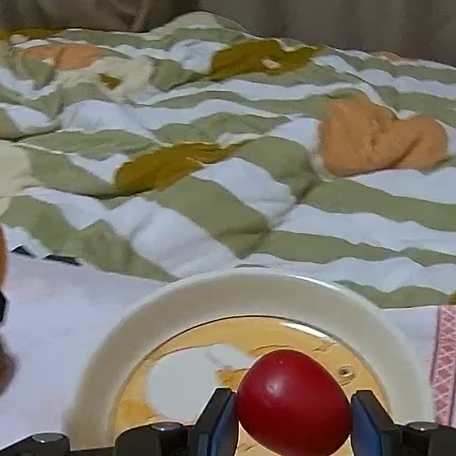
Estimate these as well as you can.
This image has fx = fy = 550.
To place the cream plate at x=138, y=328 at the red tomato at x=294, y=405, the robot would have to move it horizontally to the right in the image.
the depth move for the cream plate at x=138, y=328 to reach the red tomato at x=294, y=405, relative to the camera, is closer
